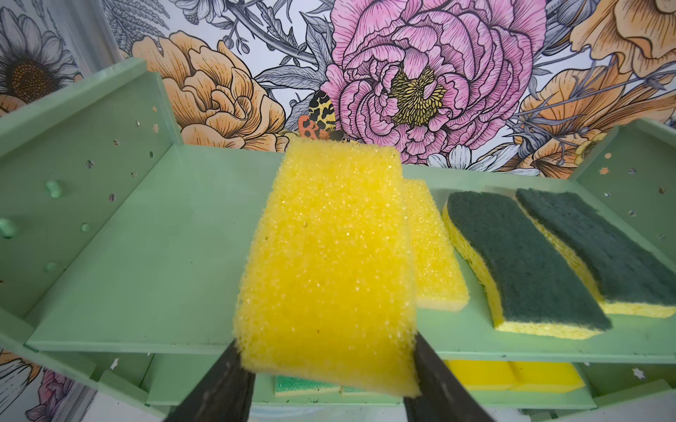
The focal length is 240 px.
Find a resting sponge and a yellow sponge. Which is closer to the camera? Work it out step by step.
Resting sponge: at (540, 301), depth ≈ 15.0 cm
Yellow sponge: at (540, 377), depth ≈ 25.2 cm
Comparison: 15.0 < 25.2
Closer to the camera: resting sponge
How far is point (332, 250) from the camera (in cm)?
10.0
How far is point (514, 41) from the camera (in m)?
0.354
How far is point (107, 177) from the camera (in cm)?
18.6
